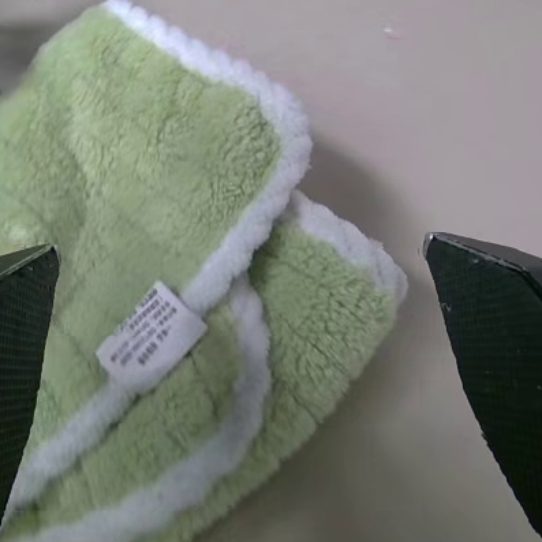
Judging from the image, the small white label at (153, 332) is about 0.03 metres long.
Of the small white label at (153, 332) and the towel at (131, 213), the shallower in depth is the small white label.
The real-world distance between the towel at (131, 213) and the small white label at (153, 332) is approximately 0.04 metres.
